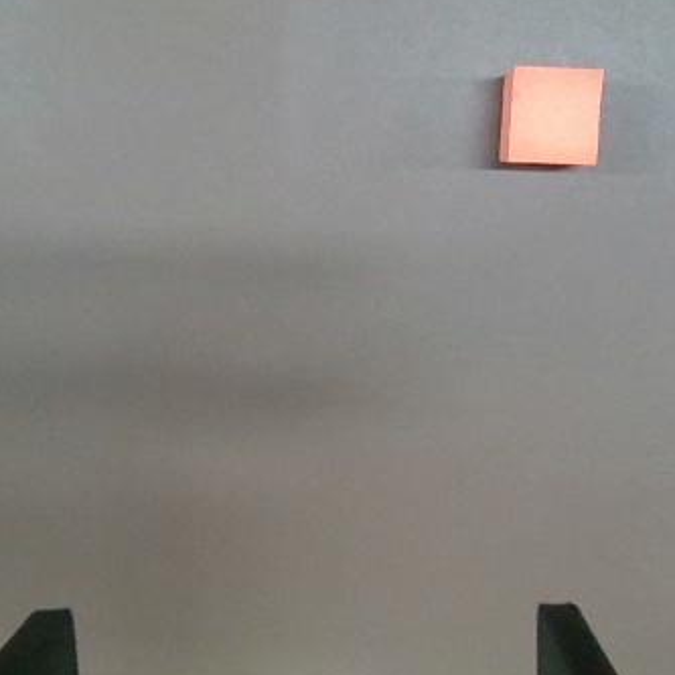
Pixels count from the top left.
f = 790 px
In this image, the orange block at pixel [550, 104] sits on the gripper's right.
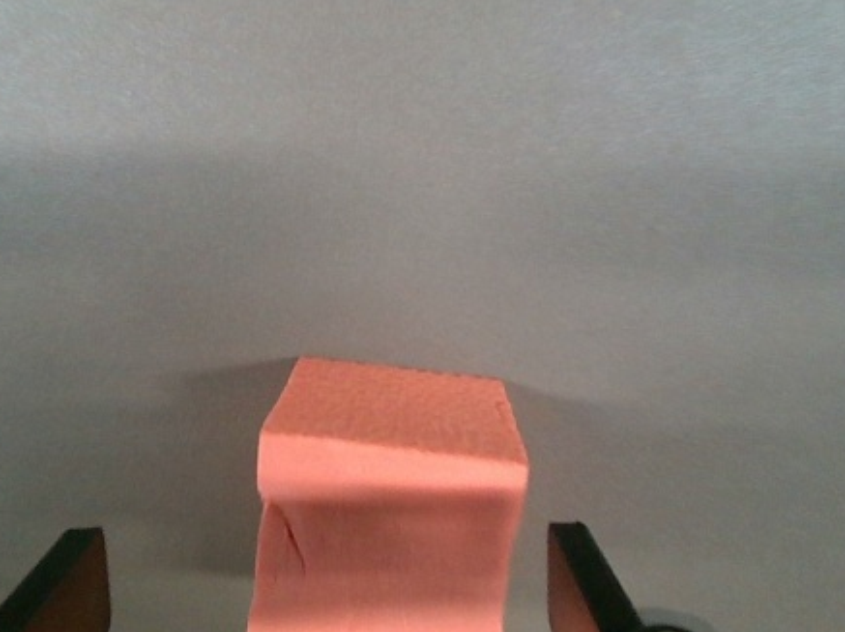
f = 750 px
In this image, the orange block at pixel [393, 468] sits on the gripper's right.
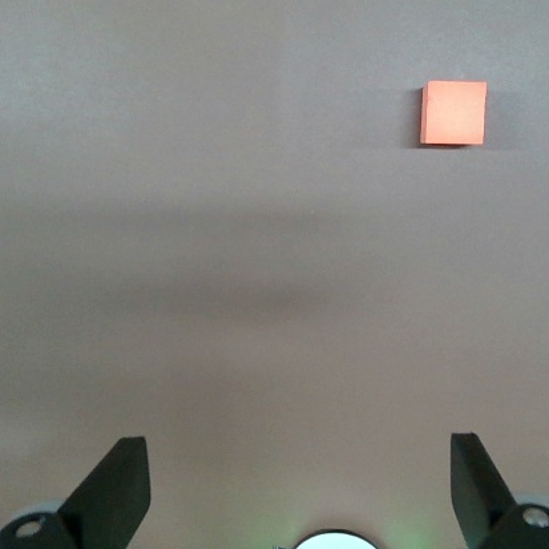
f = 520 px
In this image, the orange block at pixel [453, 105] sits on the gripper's right.
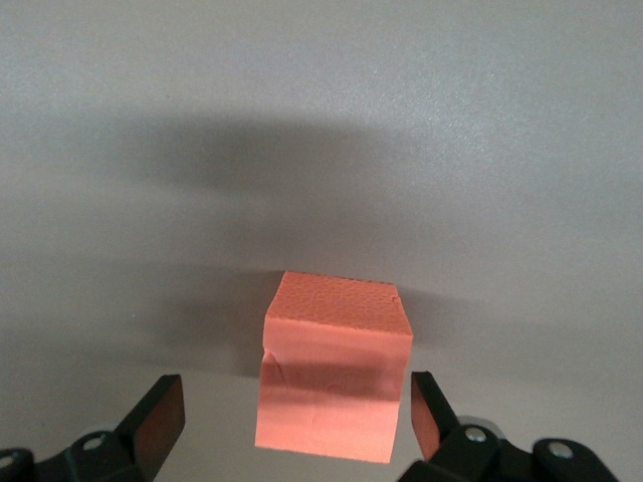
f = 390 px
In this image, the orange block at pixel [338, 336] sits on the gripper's right.
